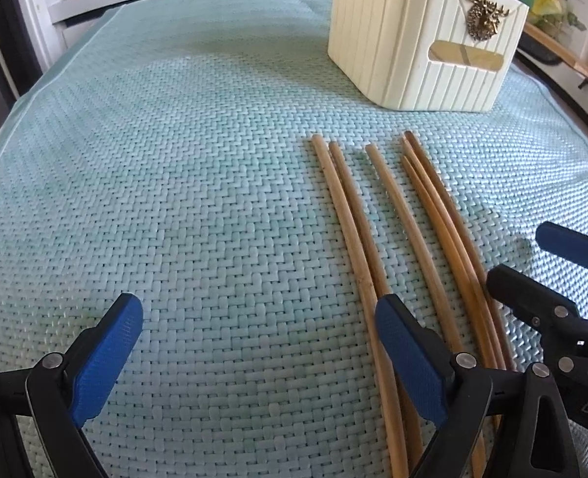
Depth-wise, how much farther is the surface at 409,270 than the surface at 175,444? Roughly is fine. Don't use digits.
Two inches
Depth-wise, how much farther is the surface at 167,106 than the surface at 218,392? Roughly is fine. Don't use digits.
Four inches
Farther one, the surface at 465,168 or the surface at 248,244?
The surface at 465,168
